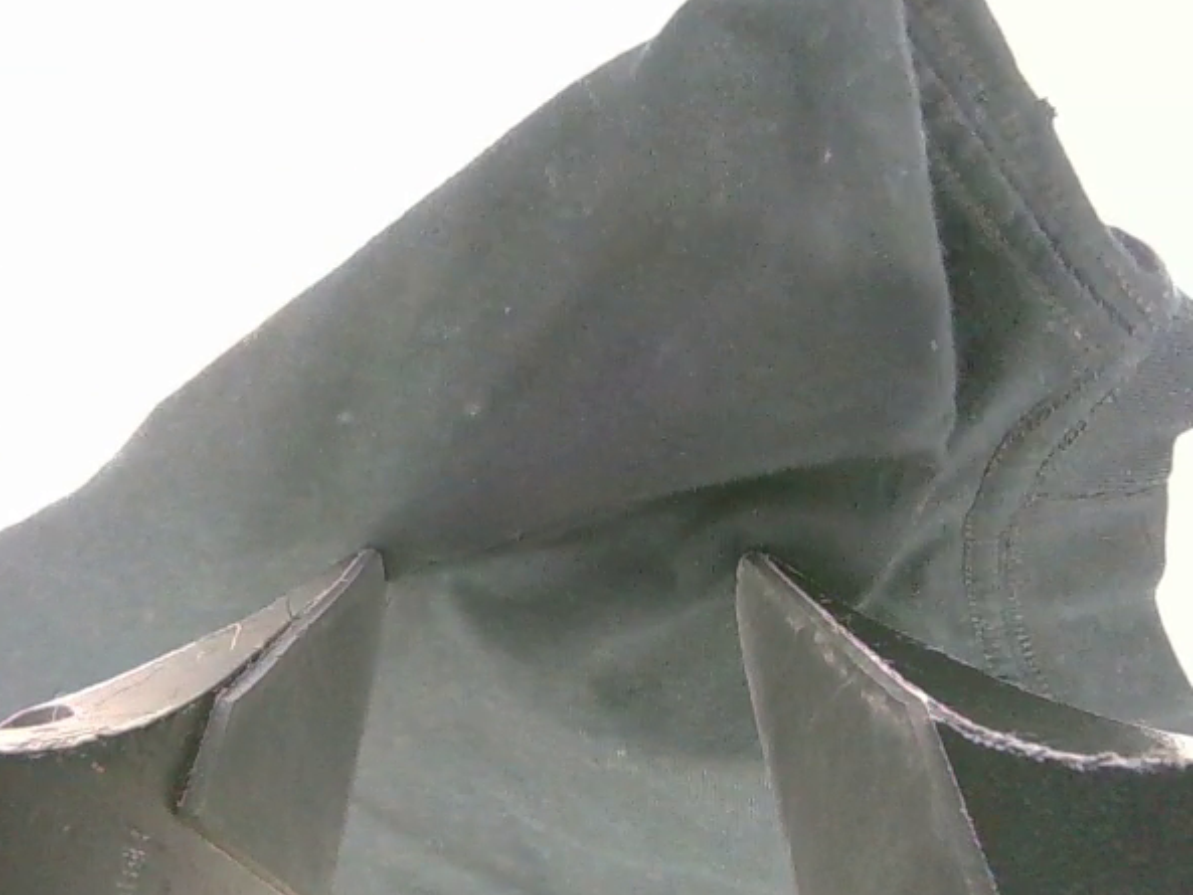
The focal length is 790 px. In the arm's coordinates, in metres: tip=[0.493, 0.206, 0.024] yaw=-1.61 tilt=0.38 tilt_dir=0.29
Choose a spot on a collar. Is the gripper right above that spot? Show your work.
Collar: at (1002, 200)
Where the gripper would land: (557, 568)
Offset right in the image ≈ 0.060 m
Offset up in the image ≈ 0.069 m
Image right, in the arm's axes = (cos(yaw), sin(yaw)) = (cos(-1.61), sin(-1.61)) = (-0.039, -0.999)
Image up, in the arm's axes = (-sin(yaw), cos(yaw)) = (0.999, -0.039)
Move = offset right × image right + offset up × image up = 0.060 × (-0.039, -0.999) + 0.069 × (0.999, -0.039) = (0.067, -0.063) m
Goal = tip + move = (0.493, 0.206) + (0.067, -0.063) = (0.560, 0.143) m
Length of the move = √(0.067² + (-0.063)²) = 0.092 m
Lined up (within 0.02 m)? 0.092 ≥ 0.02, so no
